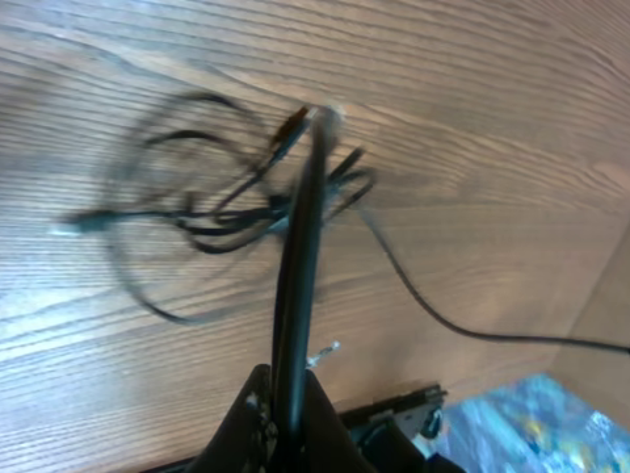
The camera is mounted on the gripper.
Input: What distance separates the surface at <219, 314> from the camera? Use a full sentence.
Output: The range from the camera to the surface at <219, 314> is 36.7 cm.
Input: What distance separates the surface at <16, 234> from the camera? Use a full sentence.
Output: The range from the camera to the surface at <16, 234> is 25.1 cm.
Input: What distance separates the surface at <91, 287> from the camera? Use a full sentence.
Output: The range from the camera to the surface at <91, 287> is 29.1 cm.
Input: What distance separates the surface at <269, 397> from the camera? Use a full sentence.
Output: The range from the camera to the surface at <269, 397> is 7.4 cm.
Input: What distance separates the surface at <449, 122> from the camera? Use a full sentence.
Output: The range from the camera to the surface at <449, 122> is 42.6 cm.
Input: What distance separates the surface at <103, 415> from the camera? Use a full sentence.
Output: The range from the camera to the surface at <103, 415> is 34.3 cm.
